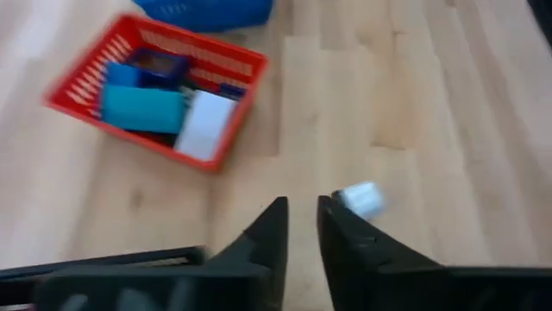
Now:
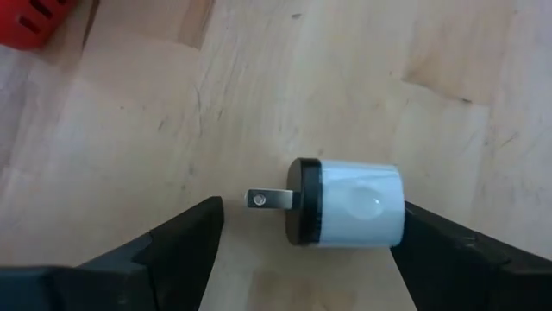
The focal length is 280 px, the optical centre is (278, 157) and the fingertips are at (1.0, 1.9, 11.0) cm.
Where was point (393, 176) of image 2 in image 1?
[371, 190]
